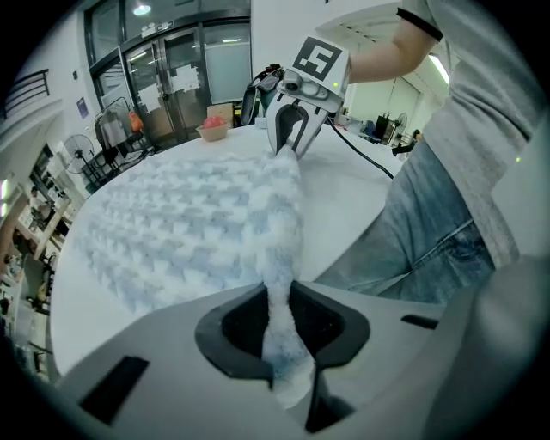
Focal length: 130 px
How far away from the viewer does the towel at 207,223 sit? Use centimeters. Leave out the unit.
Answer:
16.2
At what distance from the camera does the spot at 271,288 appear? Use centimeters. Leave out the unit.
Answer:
10.0
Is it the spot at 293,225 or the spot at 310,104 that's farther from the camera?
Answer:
spot at 310,104
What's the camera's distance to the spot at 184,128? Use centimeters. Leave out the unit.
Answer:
242.0
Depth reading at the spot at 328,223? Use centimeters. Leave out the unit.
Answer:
17.9
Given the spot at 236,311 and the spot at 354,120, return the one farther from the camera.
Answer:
spot at 354,120
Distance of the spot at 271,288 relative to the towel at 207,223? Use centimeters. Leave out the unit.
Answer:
11.9
